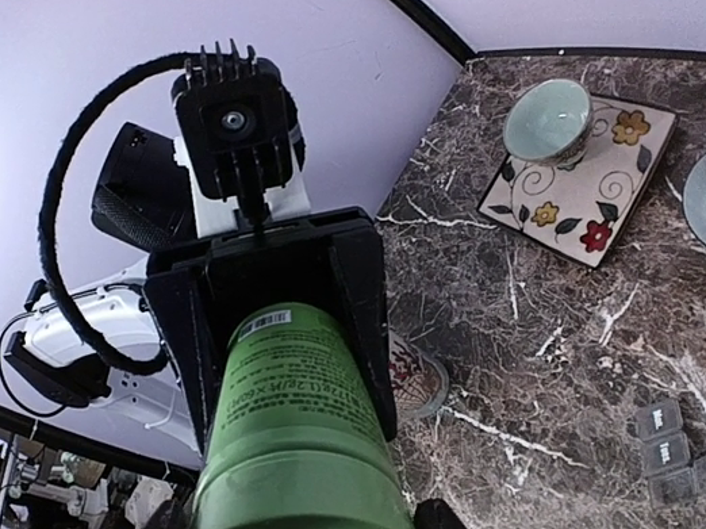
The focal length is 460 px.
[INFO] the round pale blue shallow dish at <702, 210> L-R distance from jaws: 0.340 m to the right
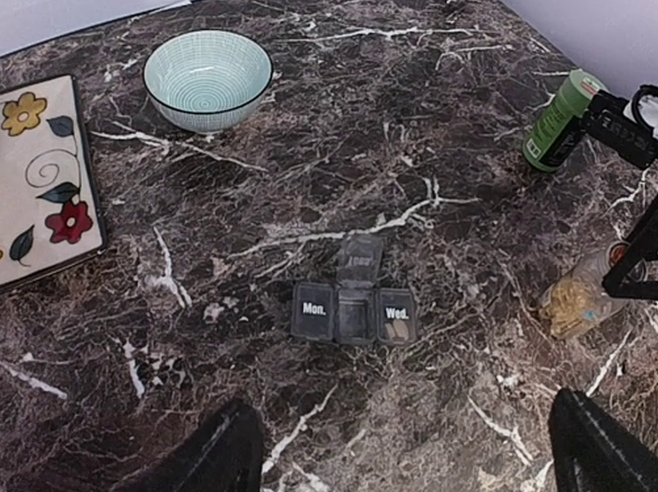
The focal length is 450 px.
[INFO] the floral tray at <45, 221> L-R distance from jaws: 0.271 m to the left
